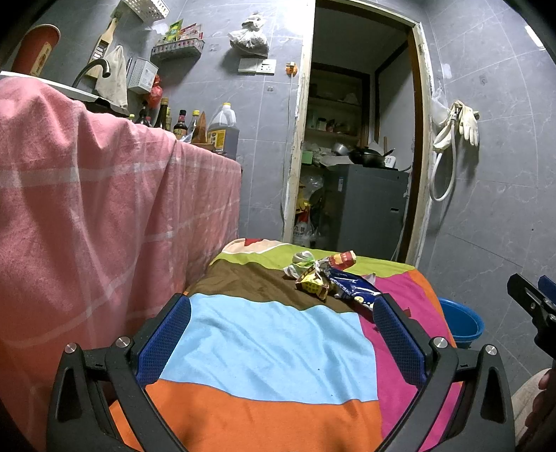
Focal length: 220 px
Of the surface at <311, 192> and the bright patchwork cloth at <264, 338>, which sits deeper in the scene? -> the surface at <311, 192>
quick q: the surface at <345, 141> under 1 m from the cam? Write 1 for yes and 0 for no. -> 0
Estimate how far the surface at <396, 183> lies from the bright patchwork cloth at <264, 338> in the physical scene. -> ~1.43 m
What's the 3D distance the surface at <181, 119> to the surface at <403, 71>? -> ~1.77 m
